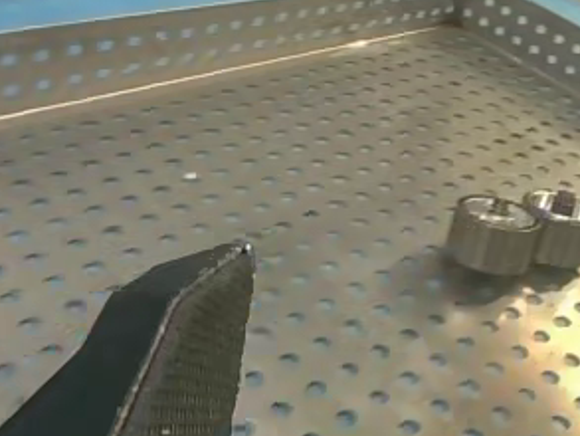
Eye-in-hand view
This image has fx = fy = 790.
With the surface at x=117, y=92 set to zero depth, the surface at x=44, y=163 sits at -54 millimeters.
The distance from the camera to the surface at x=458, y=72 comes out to 470 millimeters.
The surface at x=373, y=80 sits 445 millimeters from the camera.
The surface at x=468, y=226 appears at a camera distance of 300 millimeters.
